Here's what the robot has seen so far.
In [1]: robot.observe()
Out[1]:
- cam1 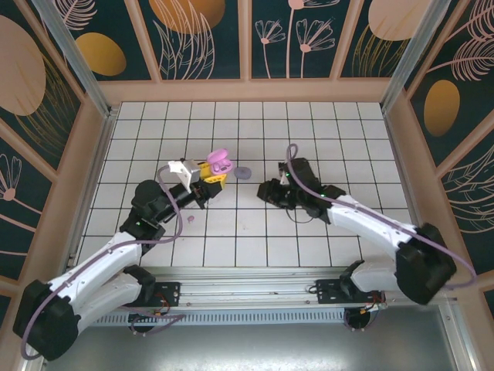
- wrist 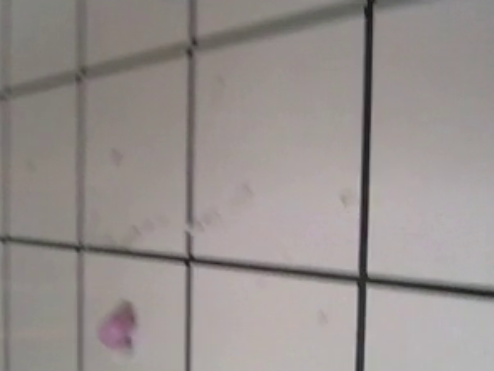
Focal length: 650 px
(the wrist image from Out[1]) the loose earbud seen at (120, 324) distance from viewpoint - 33.7 cm
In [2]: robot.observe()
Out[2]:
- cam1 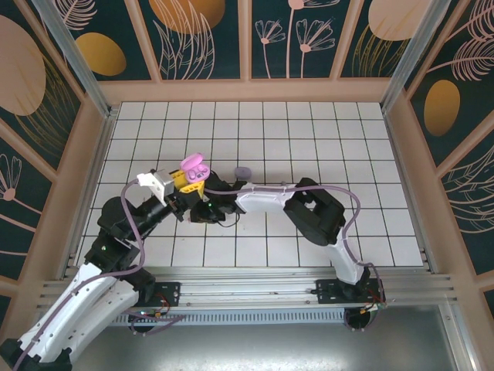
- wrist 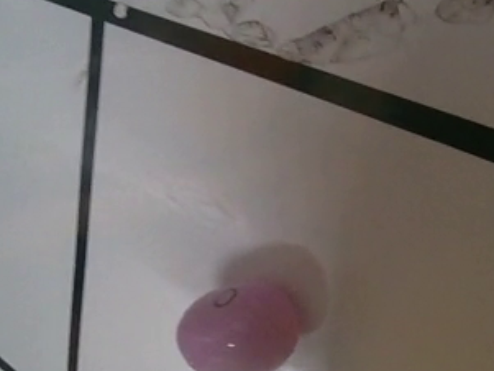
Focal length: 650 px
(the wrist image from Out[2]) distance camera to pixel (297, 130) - 9.9 cm
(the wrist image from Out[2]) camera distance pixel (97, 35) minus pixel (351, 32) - 3.3 cm
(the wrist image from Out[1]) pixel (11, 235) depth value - 44.7 cm
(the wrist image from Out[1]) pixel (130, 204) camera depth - 34.4 cm
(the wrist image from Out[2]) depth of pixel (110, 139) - 12.6 cm
